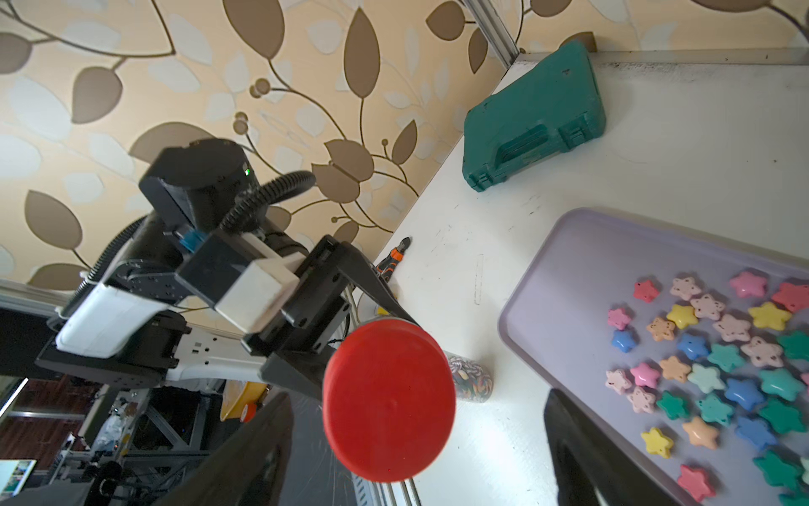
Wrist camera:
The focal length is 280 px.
<question>If one sentence says the green case at pixel (543, 117) is not left of centre and another says the green case at pixel (543, 117) is not right of centre, which sentence is correct, the first or the second?</question>
<answer>The first</answer>
<question>False or true: the green case at pixel (543, 117) is not smaller than the red lid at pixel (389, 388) in real life?</question>
<answer>True</answer>
<question>If told to leave out the wider object, which of the red lid or the green case at pixel (543, 117) would you keep?</question>
<answer>The red lid</answer>
